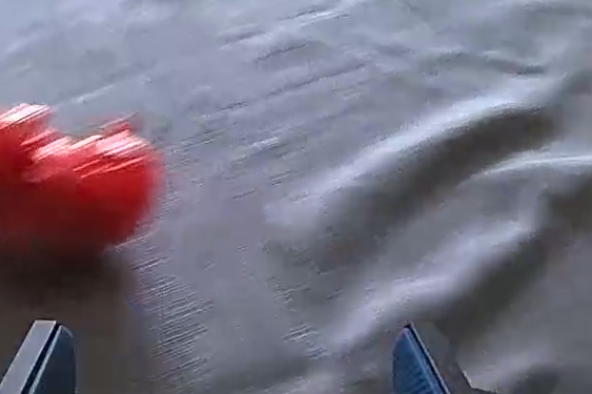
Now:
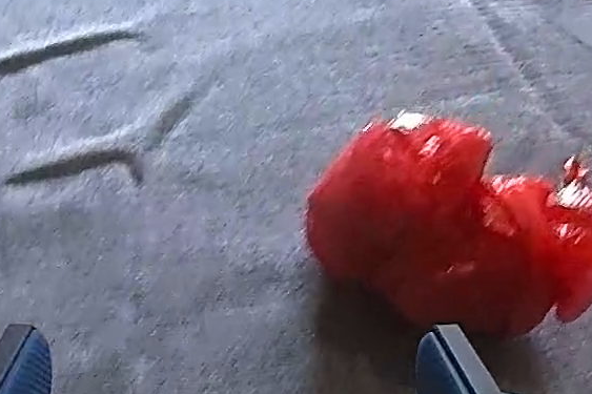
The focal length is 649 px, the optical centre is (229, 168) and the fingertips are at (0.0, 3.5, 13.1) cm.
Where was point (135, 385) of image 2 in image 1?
out of view
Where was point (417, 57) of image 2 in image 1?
[52, 70]
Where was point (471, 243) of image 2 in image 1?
[31, 195]
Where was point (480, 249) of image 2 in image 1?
[37, 199]
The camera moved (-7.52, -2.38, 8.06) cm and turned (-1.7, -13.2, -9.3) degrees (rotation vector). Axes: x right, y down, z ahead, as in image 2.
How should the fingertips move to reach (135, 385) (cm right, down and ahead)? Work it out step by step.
Same point in image 1: out of view, so can't triangulate
Depth by eye ≈ 17.3 cm
Right of the camera ≈ -2.7 cm
Down from the camera ≈ 6.1 cm
Offset = (right, down, depth) - fingertips = (-2.7, 6.1, 17.3) - (0.0, 3.5, 13.1) = (-2.7, 2.6, 4.2) cm
Is that point where the fingertips would close? no
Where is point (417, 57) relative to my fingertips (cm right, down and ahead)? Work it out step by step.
Same point in image 1: (52, 70)
Lens distortion: too large to triangulate
Depth by eye ≈ 24.5 cm
Right of the camera ≈ 7.4 cm
Down from the camera ≈ -4.4 cm
Offset = (right, down, depth) - fingertips = (7.4, -4.4, 24.5) - (0.0, 3.5, 13.1) = (7.4, -7.9, 11.4) cm
Is that point where the fingertips would close? no
